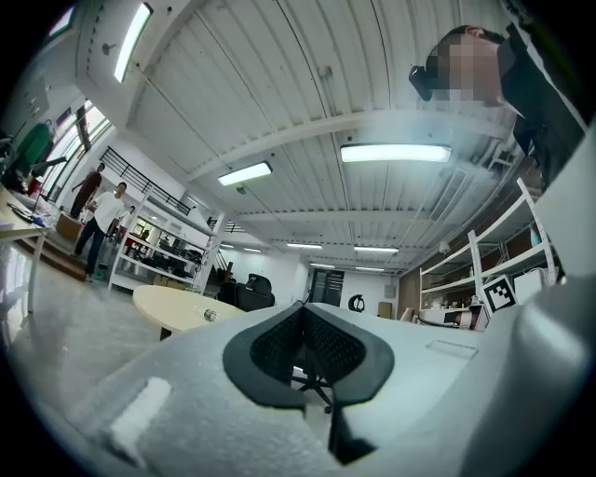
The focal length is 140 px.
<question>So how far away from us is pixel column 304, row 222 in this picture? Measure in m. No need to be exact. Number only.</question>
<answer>3.8</answer>
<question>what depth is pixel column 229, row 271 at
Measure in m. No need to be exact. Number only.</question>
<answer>5.6</answer>
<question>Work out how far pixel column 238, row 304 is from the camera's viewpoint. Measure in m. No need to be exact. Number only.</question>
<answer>1.3</answer>
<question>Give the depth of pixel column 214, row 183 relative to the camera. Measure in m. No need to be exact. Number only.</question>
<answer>3.0</answer>
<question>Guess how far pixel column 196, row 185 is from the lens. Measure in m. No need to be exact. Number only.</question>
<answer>2.9</answer>
